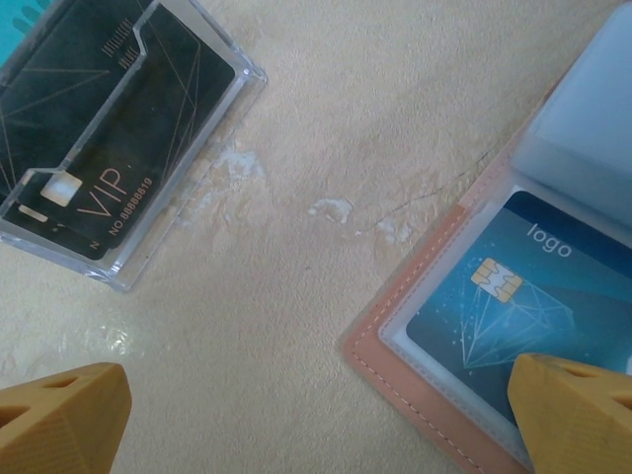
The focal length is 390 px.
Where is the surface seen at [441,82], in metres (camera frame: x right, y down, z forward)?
(0.047, -0.055, 0.138)

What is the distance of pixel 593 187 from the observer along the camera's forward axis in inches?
4.02

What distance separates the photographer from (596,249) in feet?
0.325

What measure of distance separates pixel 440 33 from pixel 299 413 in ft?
0.471

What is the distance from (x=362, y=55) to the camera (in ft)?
0.499

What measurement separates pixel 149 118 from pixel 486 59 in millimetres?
123

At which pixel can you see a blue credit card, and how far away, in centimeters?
(494, 316), 10.1 centimeters

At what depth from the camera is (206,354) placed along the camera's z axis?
13.1cm

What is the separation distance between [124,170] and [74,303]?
0.060 metres

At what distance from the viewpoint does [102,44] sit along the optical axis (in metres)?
0.127

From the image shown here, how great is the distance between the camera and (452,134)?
130 millimetres

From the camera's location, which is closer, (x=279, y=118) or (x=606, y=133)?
(x=606, y=133)

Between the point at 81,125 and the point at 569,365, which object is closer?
the point at 569,365

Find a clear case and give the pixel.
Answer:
[119,138]

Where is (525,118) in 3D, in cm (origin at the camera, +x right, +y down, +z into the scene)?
(7.0, -3.8, 12.5)

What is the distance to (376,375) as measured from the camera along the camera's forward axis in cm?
11.3

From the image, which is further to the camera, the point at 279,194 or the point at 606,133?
the point at 279,194

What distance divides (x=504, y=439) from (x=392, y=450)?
0.096 ft

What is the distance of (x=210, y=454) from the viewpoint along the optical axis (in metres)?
0.120
